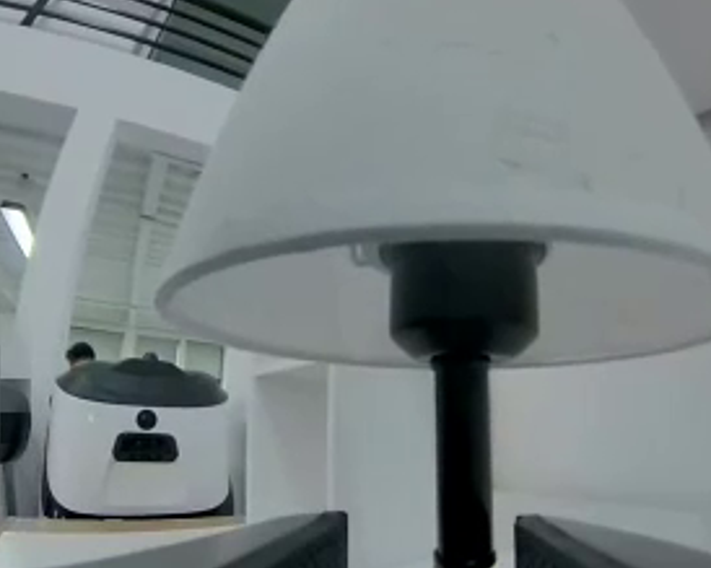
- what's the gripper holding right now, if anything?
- nothing, jaws are open
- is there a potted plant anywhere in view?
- No, there's no potted plant in view.
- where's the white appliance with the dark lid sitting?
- on a light-coloured surface at left
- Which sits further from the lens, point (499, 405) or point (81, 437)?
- point (81, 437)
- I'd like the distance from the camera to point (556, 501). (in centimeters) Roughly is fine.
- about 37 centimetres
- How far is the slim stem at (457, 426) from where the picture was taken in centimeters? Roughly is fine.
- about 10 centimetres
